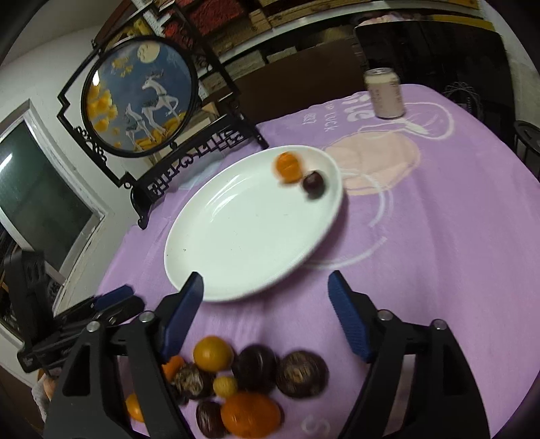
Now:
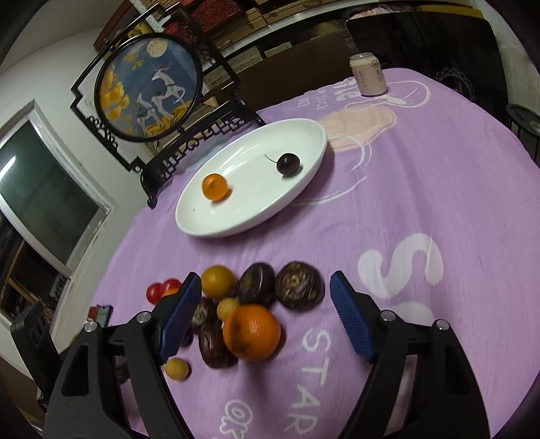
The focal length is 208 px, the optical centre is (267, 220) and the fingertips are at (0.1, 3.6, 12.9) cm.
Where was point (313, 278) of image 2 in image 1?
[318, 371]
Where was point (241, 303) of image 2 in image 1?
[239, 387]
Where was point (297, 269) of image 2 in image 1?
[301, 362]
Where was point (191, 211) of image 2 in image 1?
[181, 251]
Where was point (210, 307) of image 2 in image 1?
[205, 377]
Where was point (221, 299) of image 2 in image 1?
[217, 373]
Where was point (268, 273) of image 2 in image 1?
[268, 359]
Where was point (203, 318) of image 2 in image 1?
[198, 390]
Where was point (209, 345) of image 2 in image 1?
[208, 427]
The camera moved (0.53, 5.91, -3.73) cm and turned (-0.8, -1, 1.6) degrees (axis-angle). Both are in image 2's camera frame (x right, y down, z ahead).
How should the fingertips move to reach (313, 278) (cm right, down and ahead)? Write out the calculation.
Same point in image 1: (318, 371)
Lens distortion: too large to triangulate
Estimated depth ~ 14.9 cm
Right of the camera ~ 3.5 cm
Down from the camera ~ 4.3 cm
Offset = (right, down, depth) - fingertips = (3.5, 4.3, 14.9) - (0.1, 3.6, 12.9) = (3.4, 0.7, 2.0) cm
Would closing now pinch that exact spot? no
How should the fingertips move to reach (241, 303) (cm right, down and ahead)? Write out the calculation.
Same point in image 1: (239, 387)
Lens distortion: too large to triangulate
Estimated depth ~ 16.5 cm
Right of the camera ~ -2.2 cm
Down from the camera ~ 6.9 cm
Offset = (right, down, depth) - fingertips = (-2.2, 6.9, 16.5) - (0.1, 3.6, 12.9) = (-2.3, 3.3, 3.6) cm
Would closing now pinch that exact spot? no
